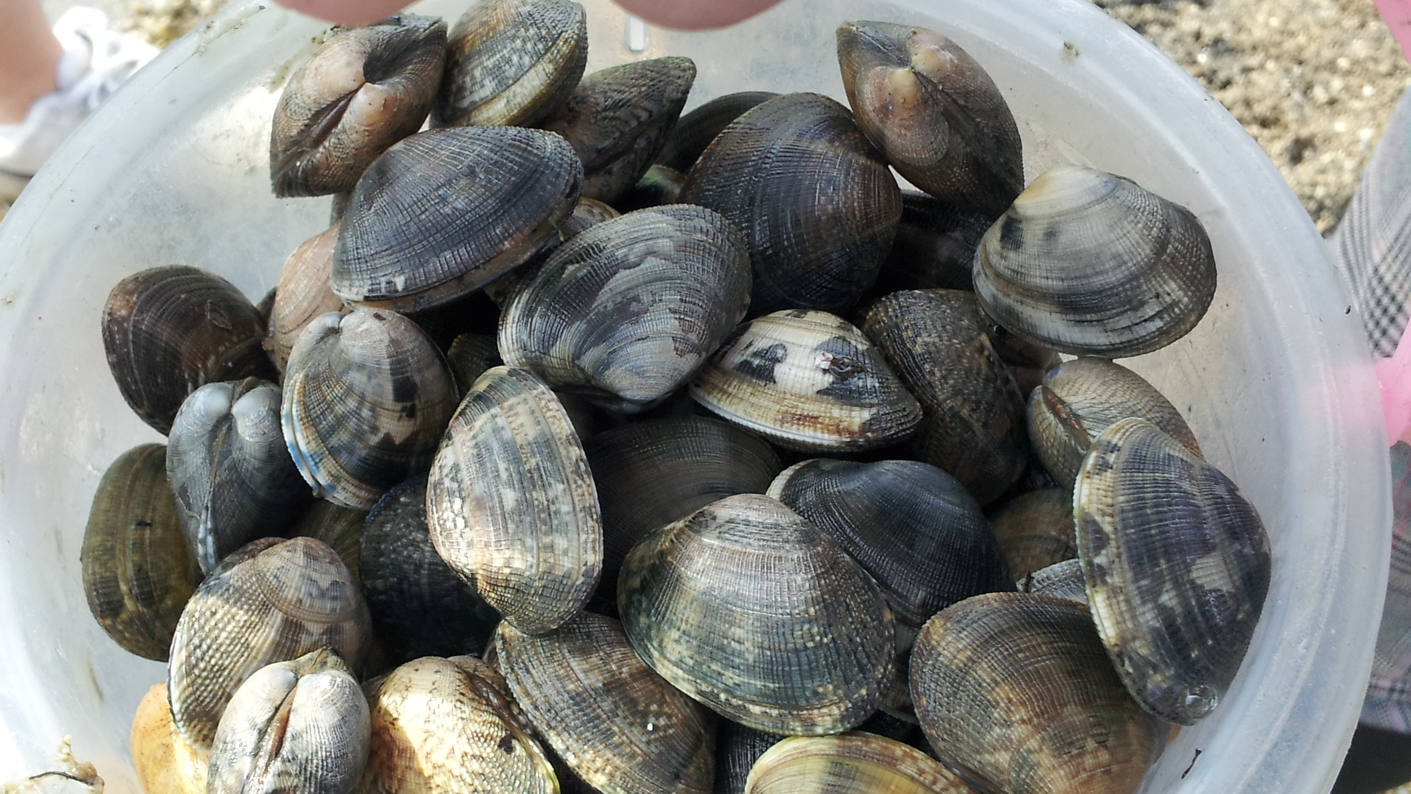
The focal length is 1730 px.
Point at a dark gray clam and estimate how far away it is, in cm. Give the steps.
Position in the image: (1171, 568)
Edge pixels: (1135, 420), (1202, 719)
Apparent span = √((1202 - 1135)² + (719 - 420)²) = 306 px
Real span ≈ 3.7 cm
Distance = focal length × real span / apparent span = 1730 × 3.7 / 306 = 20.9 cm
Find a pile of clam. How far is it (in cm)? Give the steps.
Position in the image: (663, 530)
Edge pixels: (91, 601), (1212, 466)
Apparent span = √((1212 - 91)² + (601 - 466)²) = 1129 px
Real span ≈ 15.1 cm
Distance = focal length × real span / apparent span = 1730 × 15.1 / 1129 = 23.1 cm
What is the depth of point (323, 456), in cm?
23.7
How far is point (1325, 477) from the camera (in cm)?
23.1
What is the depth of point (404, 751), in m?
0.219
